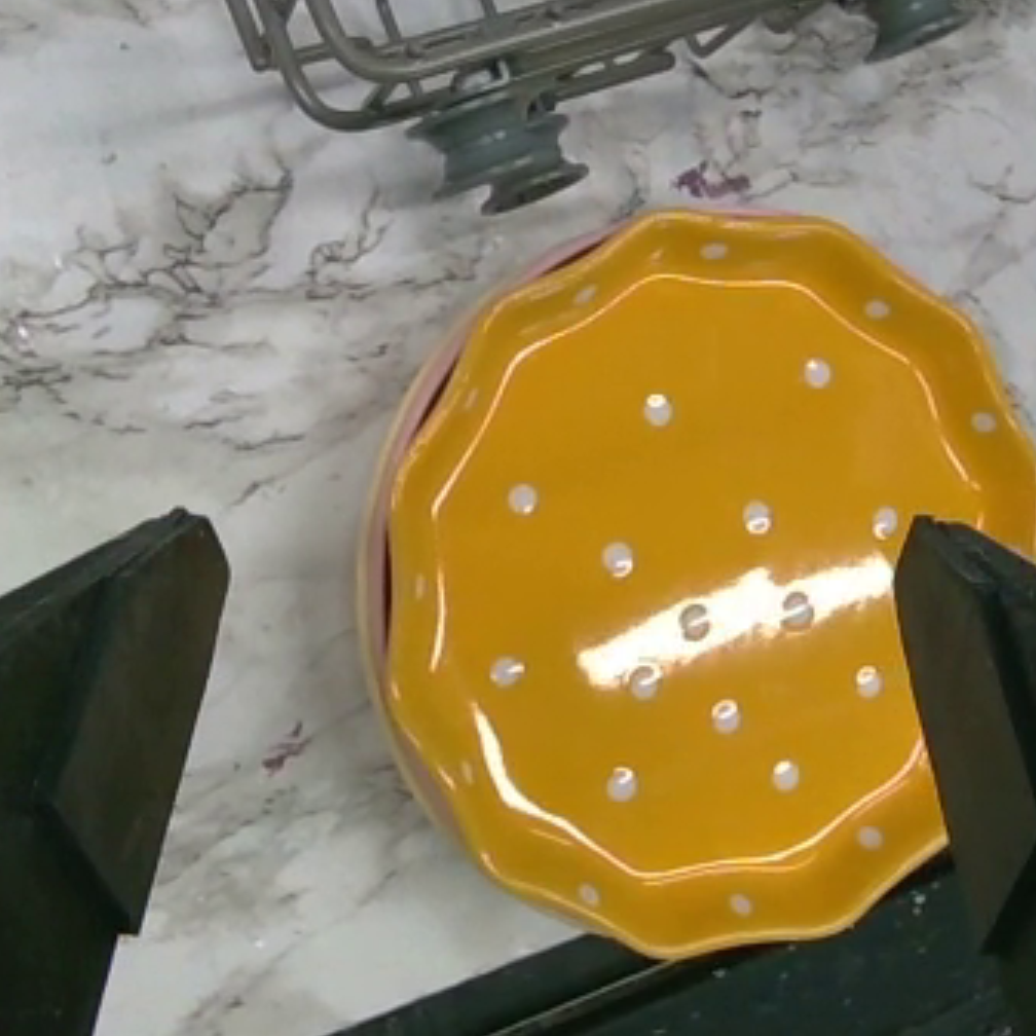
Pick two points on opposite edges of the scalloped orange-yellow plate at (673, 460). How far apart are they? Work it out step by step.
Real size ≈ 19.2 cm
Edges: (583, 920), (814, 221)
Size in pixels = √((814 − 583)² + (920 − 221)²) = 736 px
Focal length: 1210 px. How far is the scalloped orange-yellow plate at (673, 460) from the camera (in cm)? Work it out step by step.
Depth = focal length × real size ÷ size in pixels = 1210 × 19.2 ÷ 736 = 31.6 cm
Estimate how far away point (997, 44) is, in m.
0.42
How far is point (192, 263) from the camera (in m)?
0.31
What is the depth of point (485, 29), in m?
0.33
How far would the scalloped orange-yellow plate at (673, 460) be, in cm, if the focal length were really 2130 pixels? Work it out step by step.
Depth = focal length × real size ÷ size in pixels = 2130 × 19.2 ÷ 736 = 55.6 cm
